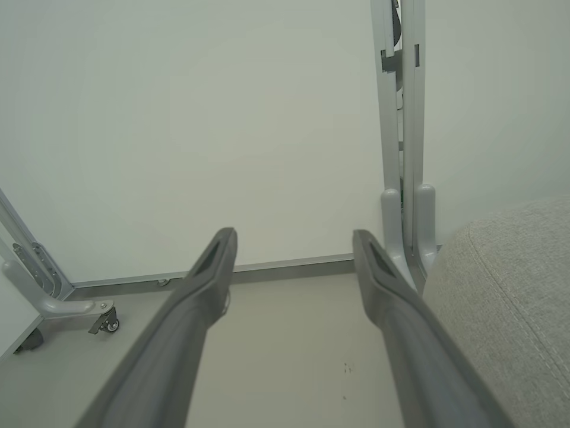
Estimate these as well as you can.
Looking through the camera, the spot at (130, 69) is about 555 mm away.
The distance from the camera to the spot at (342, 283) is 728 mm.
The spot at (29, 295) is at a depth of 731 mm.
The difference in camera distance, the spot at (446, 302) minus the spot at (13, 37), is -243 mm.
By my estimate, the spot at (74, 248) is 807 mm from the camera.
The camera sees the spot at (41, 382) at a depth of 678 mm.
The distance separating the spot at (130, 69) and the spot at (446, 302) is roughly 650 mm.
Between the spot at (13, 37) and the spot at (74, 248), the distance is 525 mm.
